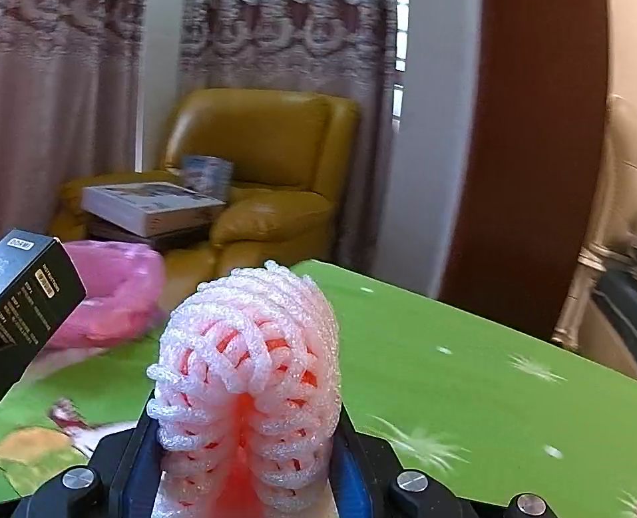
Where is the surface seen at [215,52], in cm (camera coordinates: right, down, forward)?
(-48.0, -107.7, 188.4)

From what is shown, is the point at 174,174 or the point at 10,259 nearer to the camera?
the point at 10,259

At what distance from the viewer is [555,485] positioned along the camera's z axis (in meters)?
0.236

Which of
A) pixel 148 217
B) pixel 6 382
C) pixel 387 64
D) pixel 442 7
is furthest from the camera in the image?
pixel 387 64

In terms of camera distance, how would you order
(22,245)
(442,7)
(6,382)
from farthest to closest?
(442,7)
(22,245)
(6,382)

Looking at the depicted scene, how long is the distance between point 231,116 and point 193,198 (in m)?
0.499

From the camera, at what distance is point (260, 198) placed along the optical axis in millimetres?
1227

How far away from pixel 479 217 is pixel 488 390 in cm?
46.6

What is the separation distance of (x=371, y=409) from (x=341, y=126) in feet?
4.794

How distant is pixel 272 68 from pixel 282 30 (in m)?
0.203

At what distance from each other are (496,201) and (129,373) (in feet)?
2.228

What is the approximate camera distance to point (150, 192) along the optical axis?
1.262 meters

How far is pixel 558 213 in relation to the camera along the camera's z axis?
2.256 ft

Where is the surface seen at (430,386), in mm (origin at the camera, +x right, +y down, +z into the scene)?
(103, 109, 343)

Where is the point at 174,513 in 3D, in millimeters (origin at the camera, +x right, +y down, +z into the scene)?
(-37, 69, 91)

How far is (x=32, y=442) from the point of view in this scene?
0.672 feet

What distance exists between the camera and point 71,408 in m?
0.246

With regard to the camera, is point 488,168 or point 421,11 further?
point 421,11

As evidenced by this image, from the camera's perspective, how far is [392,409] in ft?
1.000

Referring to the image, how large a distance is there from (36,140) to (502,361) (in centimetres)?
155.1

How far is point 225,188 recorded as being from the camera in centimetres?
150.7

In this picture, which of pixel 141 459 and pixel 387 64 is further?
pixel 387 64

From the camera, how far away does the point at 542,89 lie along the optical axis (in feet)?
2.088
